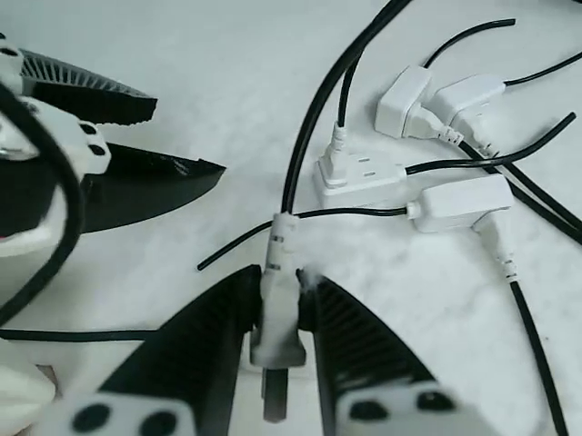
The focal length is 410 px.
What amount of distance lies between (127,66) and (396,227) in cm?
26.6

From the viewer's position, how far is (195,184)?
165mm

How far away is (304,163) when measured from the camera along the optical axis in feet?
0.924

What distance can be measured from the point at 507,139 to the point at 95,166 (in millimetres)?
260

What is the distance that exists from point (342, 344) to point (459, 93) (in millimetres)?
224

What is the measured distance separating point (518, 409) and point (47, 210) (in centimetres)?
21.4

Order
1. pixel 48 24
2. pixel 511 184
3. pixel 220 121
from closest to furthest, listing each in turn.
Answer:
pixel 511 184 → pixel 220 121 → pixel 48 24

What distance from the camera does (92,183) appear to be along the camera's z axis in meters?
0.130

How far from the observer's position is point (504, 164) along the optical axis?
259mm

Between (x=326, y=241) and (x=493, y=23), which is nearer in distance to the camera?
(x=326, y=241)

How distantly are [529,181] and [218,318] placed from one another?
224mm

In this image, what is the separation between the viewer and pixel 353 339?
0.100 meters

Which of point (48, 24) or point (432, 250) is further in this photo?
point (48, 24)

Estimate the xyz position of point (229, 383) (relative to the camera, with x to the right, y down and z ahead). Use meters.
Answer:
(-0.017, 0.042, 0.103)

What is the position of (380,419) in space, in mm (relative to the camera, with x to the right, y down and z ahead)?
(15, 36, 74)

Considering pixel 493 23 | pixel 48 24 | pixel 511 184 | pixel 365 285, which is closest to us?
pixel 365 285

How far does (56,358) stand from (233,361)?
0.536ft

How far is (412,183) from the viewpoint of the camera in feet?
0.879

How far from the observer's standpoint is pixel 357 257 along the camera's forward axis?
24.1cm

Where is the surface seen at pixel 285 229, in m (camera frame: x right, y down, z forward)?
(-0.004, 0.003, 0.131)

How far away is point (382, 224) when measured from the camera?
0.252 m

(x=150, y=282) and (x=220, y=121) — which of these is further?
(x=220, y=121)

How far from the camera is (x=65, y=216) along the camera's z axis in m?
0.129
